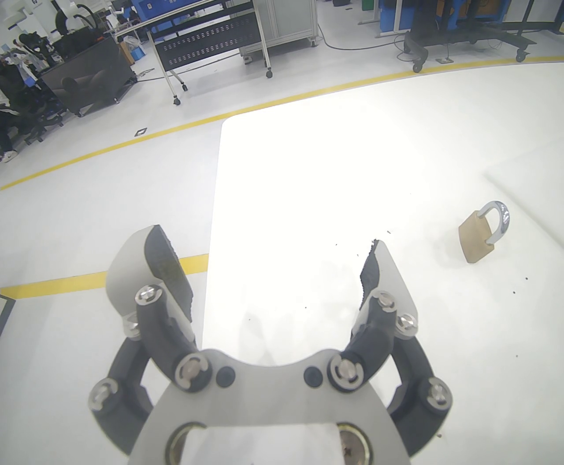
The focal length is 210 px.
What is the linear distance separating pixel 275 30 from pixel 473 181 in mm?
3322

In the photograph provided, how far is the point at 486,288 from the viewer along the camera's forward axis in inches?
7.75

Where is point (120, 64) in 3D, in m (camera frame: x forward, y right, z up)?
(3.472, -2.715, 2.972)

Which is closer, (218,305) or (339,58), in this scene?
(218,305)

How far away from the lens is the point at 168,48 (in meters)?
2.077

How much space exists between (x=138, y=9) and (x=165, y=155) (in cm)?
140.8

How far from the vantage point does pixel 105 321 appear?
44.92 inches

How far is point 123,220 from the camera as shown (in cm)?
159.3

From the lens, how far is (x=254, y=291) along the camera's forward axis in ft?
0.801

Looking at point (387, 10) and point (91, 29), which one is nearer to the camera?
point (387, 10)

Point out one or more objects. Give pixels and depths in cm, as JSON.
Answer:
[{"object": "padlock", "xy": [478, 240], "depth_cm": 19.7}]

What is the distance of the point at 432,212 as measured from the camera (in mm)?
251

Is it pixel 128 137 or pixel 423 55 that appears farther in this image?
pixel 128 137

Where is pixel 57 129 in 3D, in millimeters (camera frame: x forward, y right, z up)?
(3293, -3682, 1751)

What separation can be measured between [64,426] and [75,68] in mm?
4483

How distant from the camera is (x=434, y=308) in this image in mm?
199

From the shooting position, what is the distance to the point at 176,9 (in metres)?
1.740

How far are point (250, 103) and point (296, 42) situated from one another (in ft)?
5.412
